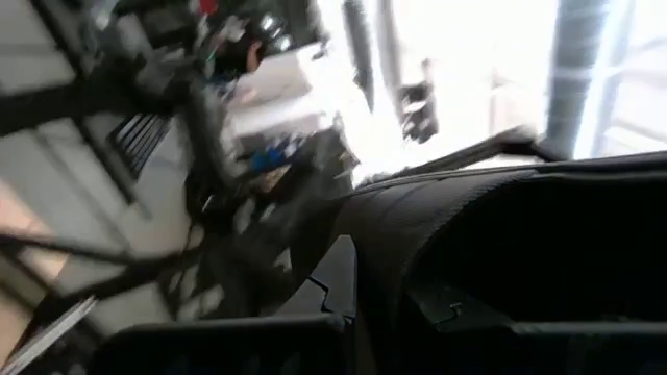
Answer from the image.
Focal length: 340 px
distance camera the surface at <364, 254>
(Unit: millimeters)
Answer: 99 mm
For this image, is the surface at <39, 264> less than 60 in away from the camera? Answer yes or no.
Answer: yes
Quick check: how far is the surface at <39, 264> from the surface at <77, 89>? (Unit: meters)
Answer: 0.423 m
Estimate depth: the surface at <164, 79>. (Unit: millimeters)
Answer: 433 mm
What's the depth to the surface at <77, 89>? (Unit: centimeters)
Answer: 46.1 cm
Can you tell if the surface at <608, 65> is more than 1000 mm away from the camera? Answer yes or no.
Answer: yes
